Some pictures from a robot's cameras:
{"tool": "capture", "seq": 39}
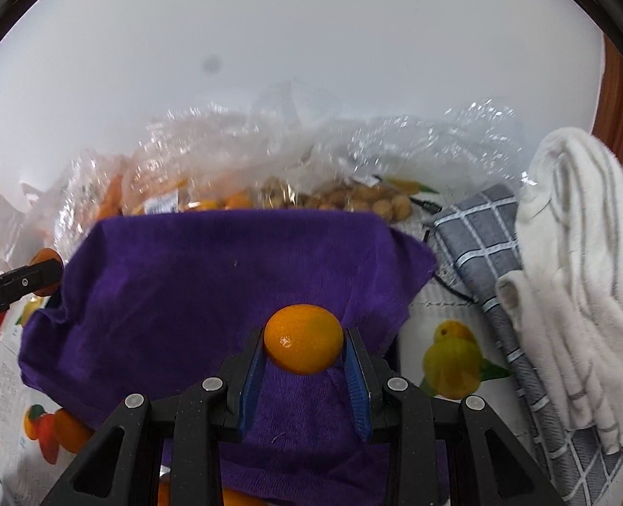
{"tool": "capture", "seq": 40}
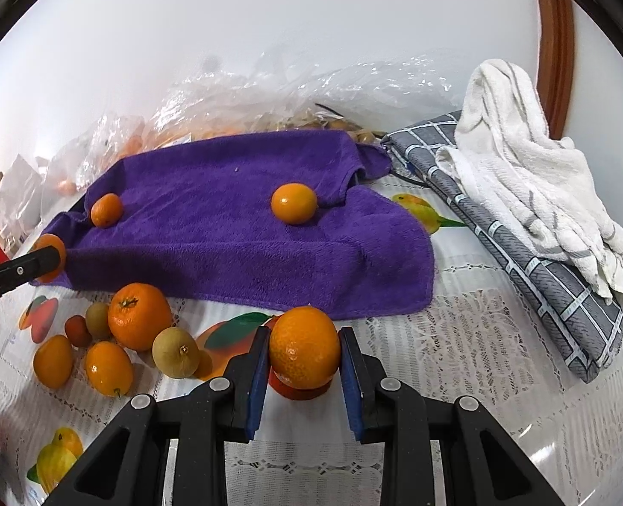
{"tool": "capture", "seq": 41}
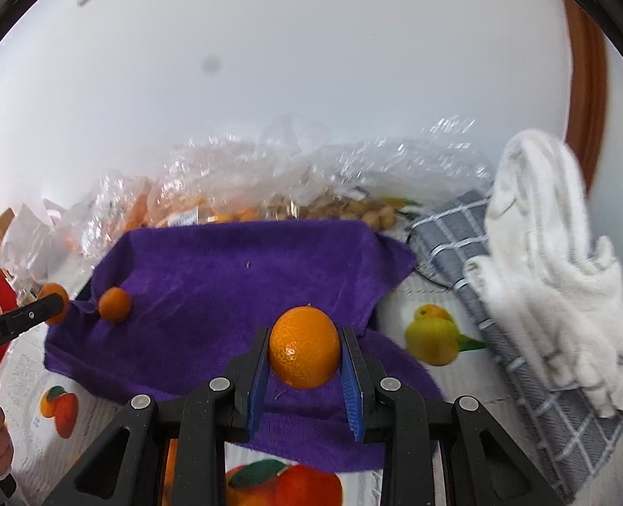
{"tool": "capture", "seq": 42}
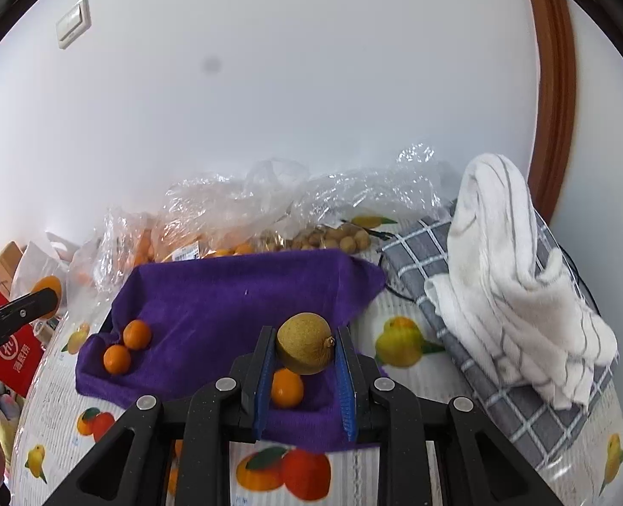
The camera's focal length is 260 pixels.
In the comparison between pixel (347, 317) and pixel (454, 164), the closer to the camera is pixel (347, 317).
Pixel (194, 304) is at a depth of 12.9 inches.
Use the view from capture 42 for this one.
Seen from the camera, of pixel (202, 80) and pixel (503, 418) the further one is pixel (202, 80).
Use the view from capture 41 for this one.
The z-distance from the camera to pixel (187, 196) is 12.9 inches.
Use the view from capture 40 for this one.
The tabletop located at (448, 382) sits 4.5 inches from the camera.
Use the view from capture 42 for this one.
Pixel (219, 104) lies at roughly 13.0 inches from the camera.
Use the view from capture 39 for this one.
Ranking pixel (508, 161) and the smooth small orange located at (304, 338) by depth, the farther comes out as pixel (508, 161).
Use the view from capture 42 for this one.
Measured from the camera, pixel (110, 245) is 14.5 inches away.
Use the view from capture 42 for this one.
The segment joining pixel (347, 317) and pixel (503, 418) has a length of 7.1 inches.
